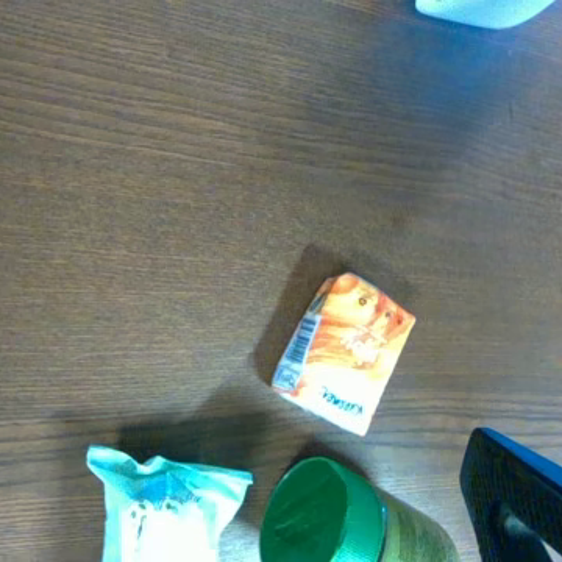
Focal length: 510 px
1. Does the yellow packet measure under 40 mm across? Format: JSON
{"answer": false}
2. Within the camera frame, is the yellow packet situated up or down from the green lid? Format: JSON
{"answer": "up"}
